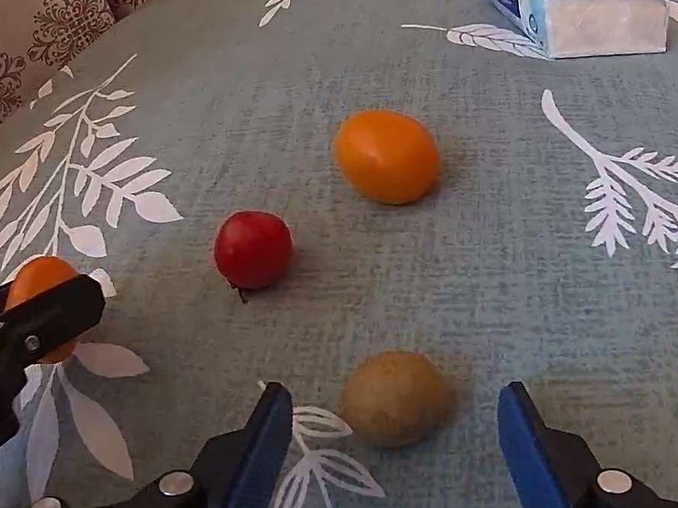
Operator: I'm about to grab the kiwi seen at (x=394, y=400). How wide is it in millimetres?
Robot: Around 28 millimetres across.
Operator: Between the kiwi seen at (x=394, y=400) and the tissue pack seen at (x=575, y=14), what's the distance in millimetres?
Robot: Close to 237 millimetres.
Operator: In this picture, how far from the camera is the kiwi seen at (x=394, y=400) in millimetres?
Robot: About 118 millimetres from the camera.
